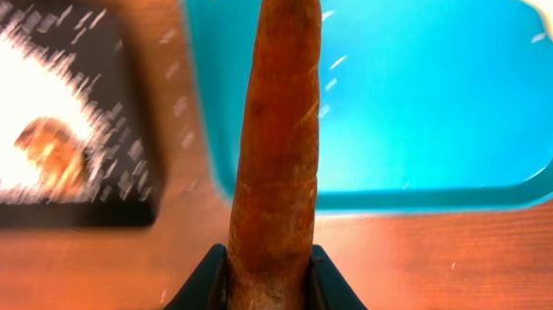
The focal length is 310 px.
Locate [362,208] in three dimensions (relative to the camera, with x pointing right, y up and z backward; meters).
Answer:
(0.076, -0.048, -0.281)

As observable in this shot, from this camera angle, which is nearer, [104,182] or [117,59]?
[117,59]

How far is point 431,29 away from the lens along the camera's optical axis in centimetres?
21.7

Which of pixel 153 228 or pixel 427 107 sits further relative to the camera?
pixel 153 228

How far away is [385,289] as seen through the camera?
0.345 m

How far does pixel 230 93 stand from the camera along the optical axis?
23.9cm

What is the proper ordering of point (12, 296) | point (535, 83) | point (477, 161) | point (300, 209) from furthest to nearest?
point (12, 296) > point (477, 161) > point (535, 83) > point (300, 209)

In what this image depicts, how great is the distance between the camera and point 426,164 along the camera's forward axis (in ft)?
0.882

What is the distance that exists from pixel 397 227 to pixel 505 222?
100 mm

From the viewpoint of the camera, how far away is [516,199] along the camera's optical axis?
272 mm

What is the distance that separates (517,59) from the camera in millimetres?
227

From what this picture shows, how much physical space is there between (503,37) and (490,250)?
0.208 m

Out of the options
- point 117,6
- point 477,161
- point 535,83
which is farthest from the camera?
point 477,161

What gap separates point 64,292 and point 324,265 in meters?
0.407

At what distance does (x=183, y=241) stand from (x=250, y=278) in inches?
10.31

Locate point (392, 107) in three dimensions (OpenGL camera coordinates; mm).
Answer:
(90, 37, -244)

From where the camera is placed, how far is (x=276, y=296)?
7.8cm

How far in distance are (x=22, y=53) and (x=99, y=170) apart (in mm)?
108

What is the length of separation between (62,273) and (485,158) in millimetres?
445

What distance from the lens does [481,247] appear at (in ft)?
1.032

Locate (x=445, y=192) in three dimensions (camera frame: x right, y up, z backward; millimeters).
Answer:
(150, -33, -281)

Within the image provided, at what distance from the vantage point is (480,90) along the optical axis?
0.238 m

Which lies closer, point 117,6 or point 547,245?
point 117,6
